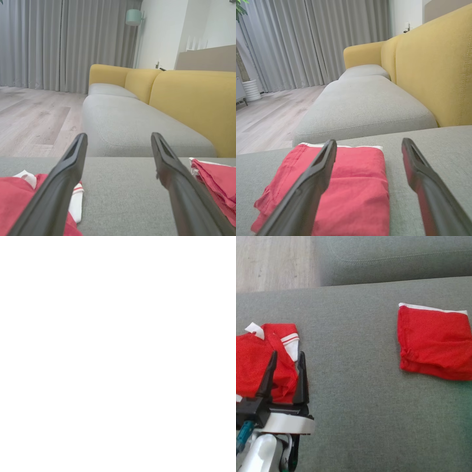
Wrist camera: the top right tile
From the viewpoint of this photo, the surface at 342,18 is 323 cm away.
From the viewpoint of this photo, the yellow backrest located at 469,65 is 45 cm away.
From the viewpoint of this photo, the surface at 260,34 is 340 cm away.
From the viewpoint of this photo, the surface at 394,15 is 277 cm away.
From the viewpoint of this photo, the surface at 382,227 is 16 cm away.
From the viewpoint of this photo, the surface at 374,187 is 19 cm away.
